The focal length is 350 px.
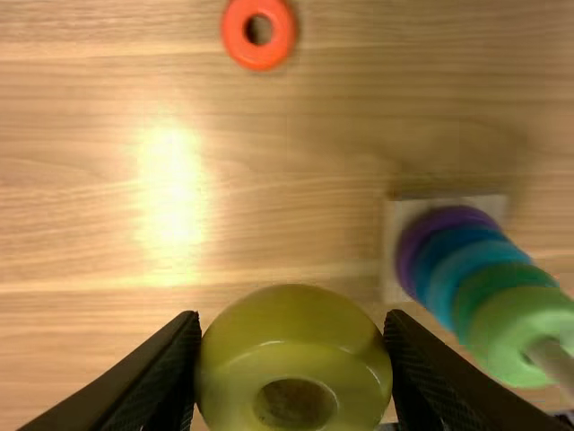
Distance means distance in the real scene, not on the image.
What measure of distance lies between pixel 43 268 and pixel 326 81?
0.811 feet

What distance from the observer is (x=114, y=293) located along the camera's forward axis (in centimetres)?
27.4

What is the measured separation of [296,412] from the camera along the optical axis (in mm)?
82

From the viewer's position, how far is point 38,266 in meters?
0.261

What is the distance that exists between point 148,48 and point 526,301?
0.246m

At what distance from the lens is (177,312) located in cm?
28.5

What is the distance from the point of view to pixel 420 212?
242 mm

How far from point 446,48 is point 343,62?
0.217 ft

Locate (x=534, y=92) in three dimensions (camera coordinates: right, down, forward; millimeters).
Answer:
(167, -82, 236)

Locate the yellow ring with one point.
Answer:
(295, 345)

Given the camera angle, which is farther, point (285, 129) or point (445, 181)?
point (445, 181)

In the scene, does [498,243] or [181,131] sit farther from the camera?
[181,131]

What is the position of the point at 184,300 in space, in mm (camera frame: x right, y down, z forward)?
(-85, 69, 280)

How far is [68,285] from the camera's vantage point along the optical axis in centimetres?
26.9

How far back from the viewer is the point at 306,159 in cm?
24.4

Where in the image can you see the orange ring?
(235, 37)

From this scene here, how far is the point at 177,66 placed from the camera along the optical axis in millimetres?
217
